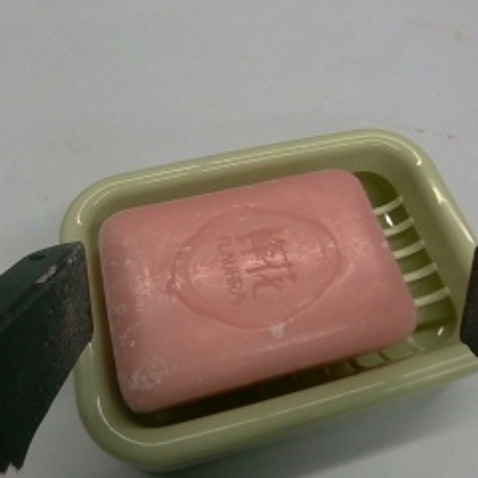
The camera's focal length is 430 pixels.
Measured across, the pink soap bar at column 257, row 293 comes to 0.050 m.
